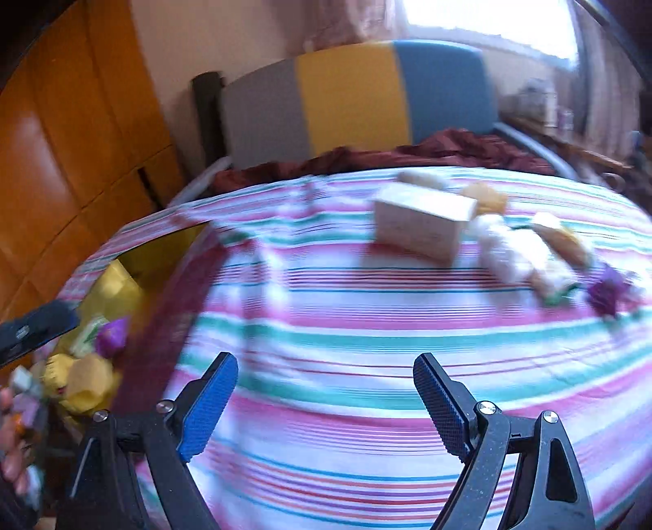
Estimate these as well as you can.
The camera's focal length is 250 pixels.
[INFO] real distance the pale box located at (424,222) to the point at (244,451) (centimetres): 23.5
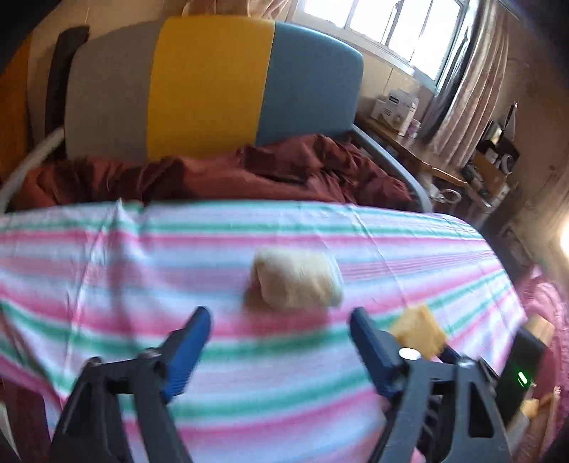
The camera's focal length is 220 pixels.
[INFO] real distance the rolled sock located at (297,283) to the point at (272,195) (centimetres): 16.3
